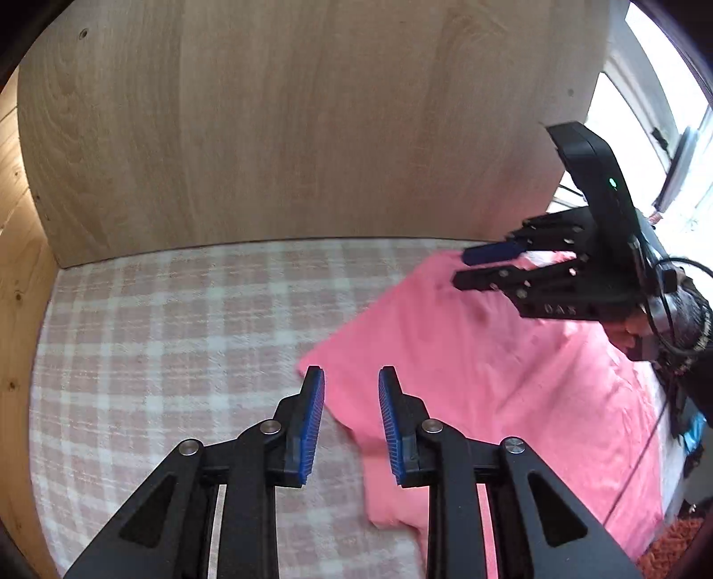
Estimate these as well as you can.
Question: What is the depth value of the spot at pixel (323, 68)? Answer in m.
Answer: Its depth is about 0.119 m.

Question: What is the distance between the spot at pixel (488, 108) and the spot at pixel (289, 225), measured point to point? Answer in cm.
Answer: The distance is about 19.1 cm.

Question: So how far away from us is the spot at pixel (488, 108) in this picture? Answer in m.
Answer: That's 0.158 m.

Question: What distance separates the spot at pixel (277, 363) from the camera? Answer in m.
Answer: About 0.154 m from the camera.

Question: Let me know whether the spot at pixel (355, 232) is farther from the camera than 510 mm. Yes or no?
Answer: no

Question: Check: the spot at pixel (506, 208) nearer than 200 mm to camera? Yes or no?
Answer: no

